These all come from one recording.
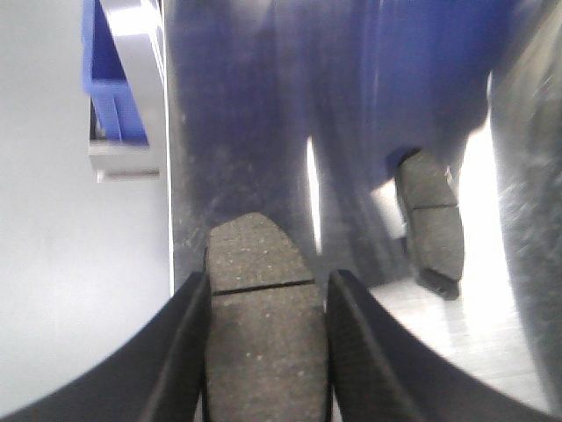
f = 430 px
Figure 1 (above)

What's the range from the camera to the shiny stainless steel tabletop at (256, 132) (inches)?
about 14 inches
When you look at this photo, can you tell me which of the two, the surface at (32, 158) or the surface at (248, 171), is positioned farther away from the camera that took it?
the surface at (32, 158)
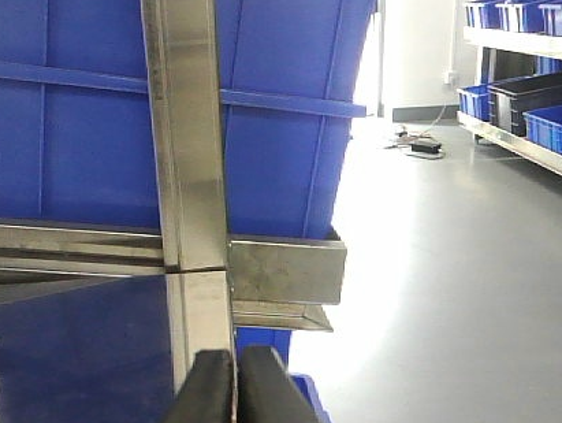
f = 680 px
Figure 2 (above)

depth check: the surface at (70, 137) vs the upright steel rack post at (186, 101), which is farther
the surface at (70, 137)
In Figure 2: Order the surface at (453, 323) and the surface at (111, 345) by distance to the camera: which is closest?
the surface at (111, 345)
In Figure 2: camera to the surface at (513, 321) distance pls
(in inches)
about 89 inches
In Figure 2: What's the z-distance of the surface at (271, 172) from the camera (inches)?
about 30 inches
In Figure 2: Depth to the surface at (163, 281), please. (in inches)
about 25 inches
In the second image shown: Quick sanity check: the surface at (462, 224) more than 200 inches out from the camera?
no
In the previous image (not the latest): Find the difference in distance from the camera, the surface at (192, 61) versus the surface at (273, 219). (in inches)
about 3 inches
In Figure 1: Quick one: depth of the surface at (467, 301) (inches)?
about 11 inches
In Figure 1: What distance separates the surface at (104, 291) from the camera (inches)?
about 42 inches
